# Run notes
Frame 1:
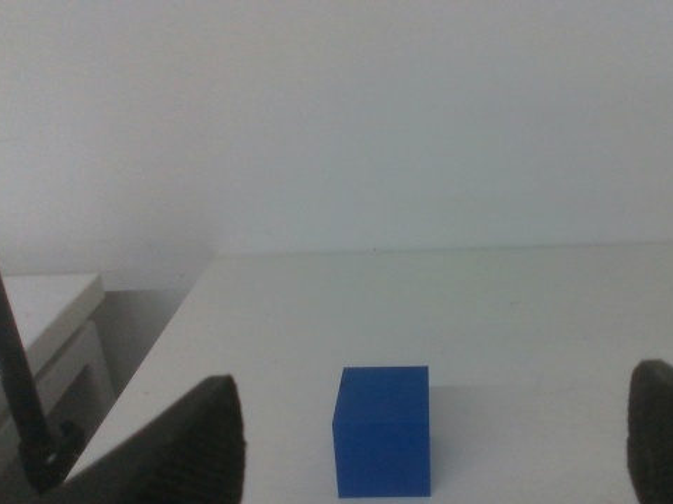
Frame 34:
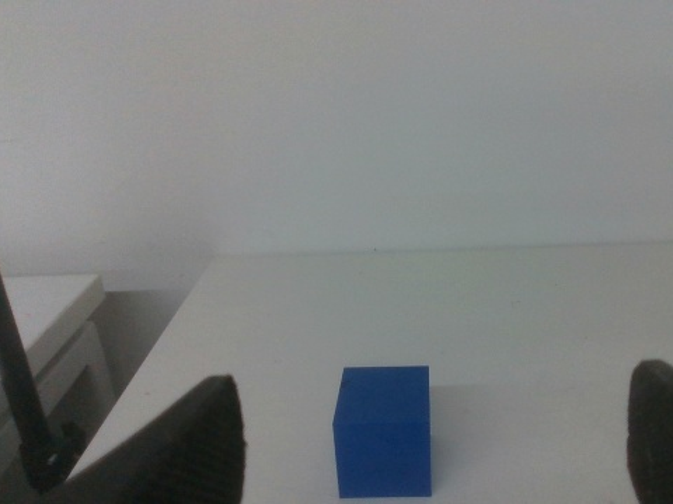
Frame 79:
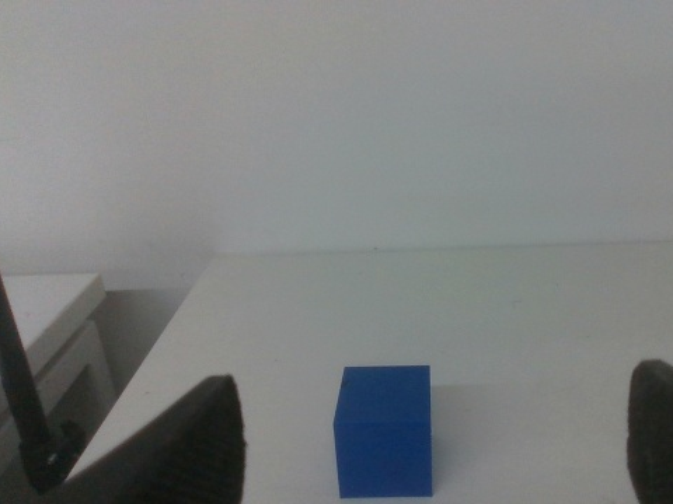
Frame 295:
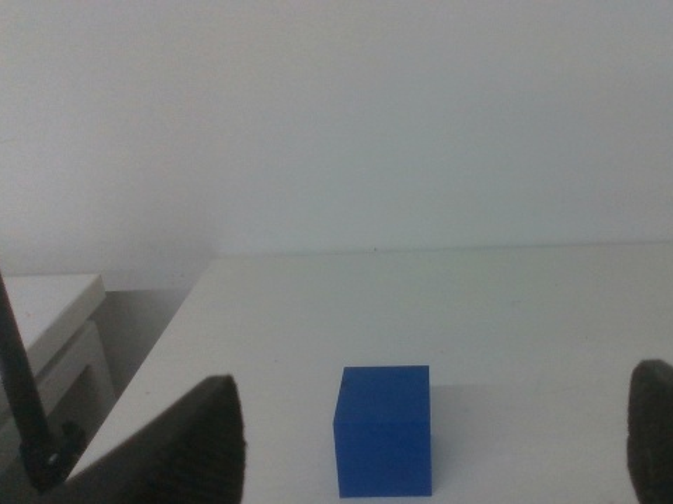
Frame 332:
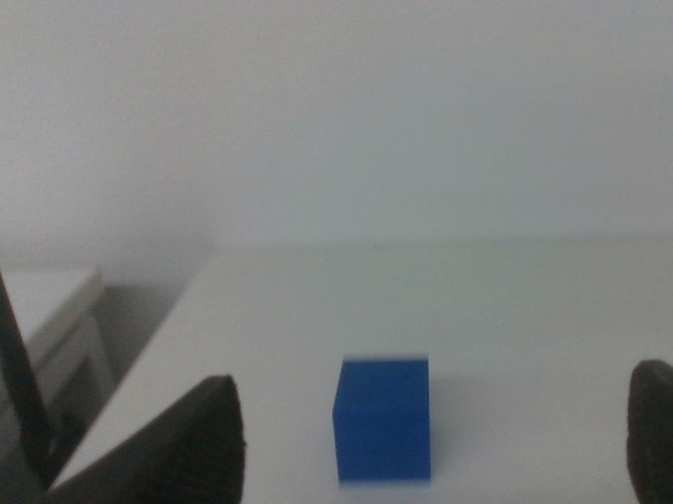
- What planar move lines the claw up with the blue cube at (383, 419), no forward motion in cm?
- Left: 2.2 cm, down: 12.1 cm.
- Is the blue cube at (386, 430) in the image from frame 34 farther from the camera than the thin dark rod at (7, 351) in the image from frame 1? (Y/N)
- N.
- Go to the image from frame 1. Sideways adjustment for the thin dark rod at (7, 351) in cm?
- Left: 26.8 cm.
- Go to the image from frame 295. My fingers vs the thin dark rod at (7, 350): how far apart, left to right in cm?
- Left: 26.7 cm.
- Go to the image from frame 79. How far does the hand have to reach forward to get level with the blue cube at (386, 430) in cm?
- Roughly 16.7 cm.
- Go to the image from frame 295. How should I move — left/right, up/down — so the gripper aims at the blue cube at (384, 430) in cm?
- Left: 2.1 cm, down: 12.7 cm.
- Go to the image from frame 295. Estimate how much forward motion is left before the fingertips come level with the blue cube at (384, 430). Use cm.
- Roughly 16.7 cm.
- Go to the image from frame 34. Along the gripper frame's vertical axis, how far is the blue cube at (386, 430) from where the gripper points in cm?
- Down: 12.7 cm.
